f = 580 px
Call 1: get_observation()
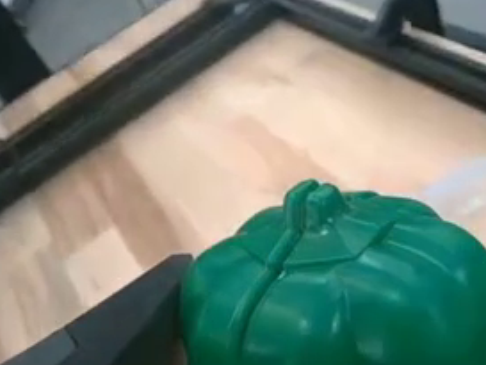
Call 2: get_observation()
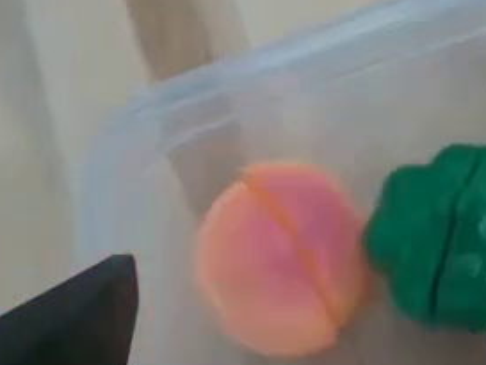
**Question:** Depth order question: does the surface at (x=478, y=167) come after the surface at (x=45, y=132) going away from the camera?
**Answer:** No.

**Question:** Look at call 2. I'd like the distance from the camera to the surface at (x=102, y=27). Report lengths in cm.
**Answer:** 24.5

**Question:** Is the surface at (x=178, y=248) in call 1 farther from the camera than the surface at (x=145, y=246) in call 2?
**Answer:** Yes.

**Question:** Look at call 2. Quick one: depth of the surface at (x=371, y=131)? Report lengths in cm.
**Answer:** 20.0

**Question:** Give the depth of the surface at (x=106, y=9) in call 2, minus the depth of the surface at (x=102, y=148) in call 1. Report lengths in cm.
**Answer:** -25.4

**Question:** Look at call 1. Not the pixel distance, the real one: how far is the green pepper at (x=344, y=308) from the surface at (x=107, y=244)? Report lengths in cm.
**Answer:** 35.5

